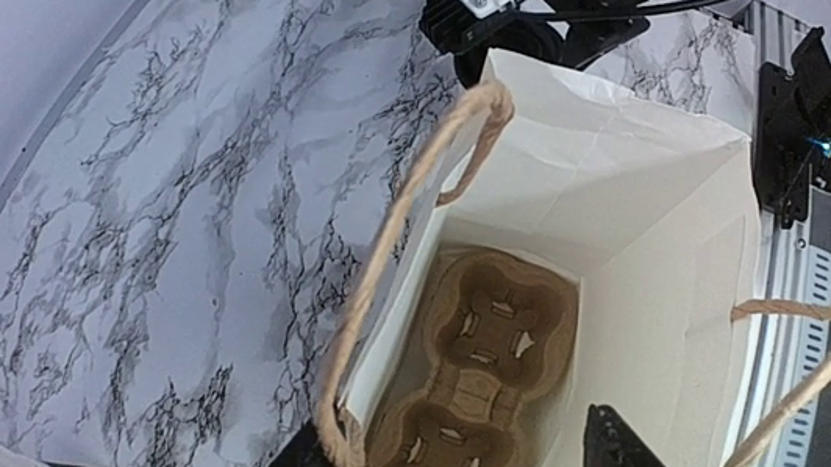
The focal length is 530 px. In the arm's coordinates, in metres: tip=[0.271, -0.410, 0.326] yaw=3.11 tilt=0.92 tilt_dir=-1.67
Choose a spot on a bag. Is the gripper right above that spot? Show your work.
Bag: at (614, 189)
Spot straight below the gripper: (429, 423)
Offset right in the picture ~ 0.084 m
Offset up in the picture ~ 0.107 m
Picture right, in the arm's axes = (cos(yaw), sin(yaw)) = (cos(3.11), sin(3.11)) = (-1.000, 0.032)
Picture up, in the arm's axes = (-sin(yaw), cos(yaw)) = (-0.032, -1.000)
Move = offset right * picture right + offset up * picture up = 0.084 * (-1.000, 0.032) + 0.107 * (-0.032, -1.000) = (-0.087, -0.104) m
Goal = tip + move = (0.271, -0.410) + (-0.087, -0.104) = (0.184, -0.514) m
Distance to move = sqrt((-0.087)**2 + (-0.104)**2) = 0.136 m
Lined up (within 0.02 m)? 0.136 >= 0.02, so no
